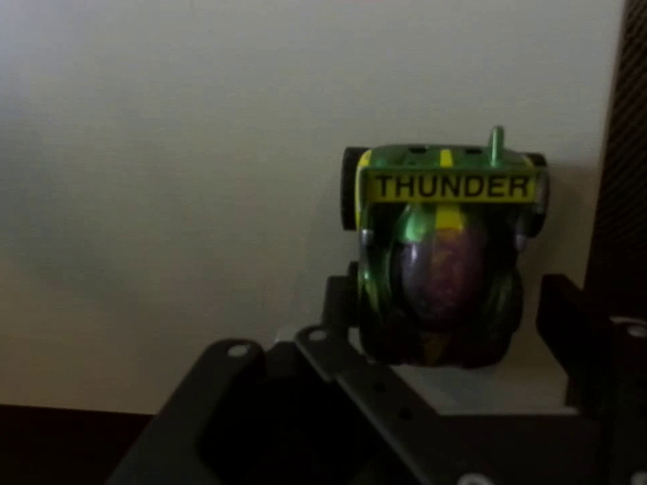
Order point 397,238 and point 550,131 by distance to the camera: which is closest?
point 397,238

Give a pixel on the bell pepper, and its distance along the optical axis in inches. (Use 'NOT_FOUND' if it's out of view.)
NOT_FOUND

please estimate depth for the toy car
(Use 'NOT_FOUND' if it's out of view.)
5.1 inches

